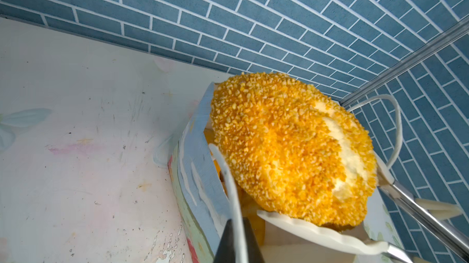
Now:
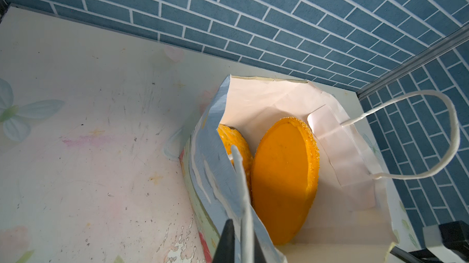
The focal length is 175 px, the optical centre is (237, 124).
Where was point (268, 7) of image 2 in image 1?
[254, 22]
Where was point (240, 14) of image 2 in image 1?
[228, 29]
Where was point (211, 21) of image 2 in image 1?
[201, 34]
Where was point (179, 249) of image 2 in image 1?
[167, 257]
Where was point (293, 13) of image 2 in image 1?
[277, 28]
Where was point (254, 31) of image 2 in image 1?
[242, 44]
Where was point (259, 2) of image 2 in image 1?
[246, 18]
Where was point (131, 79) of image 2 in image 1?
[121, 88]
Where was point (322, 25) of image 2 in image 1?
[304, 40]
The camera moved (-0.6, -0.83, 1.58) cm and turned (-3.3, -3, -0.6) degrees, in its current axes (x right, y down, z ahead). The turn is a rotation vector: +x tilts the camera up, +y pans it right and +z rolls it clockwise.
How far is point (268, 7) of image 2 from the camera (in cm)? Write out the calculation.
Match in image 1: (254, 22)
Lens distortion: small, but non-square pixels can throw off triangulation
Estimated depth ≈ 44.5 cm
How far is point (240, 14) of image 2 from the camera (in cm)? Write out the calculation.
Match in image 1: (228, 29)
Lens distortion: small, but non-square pixels can throw off triangulation
Estimated depth ≈ 45.5 cm
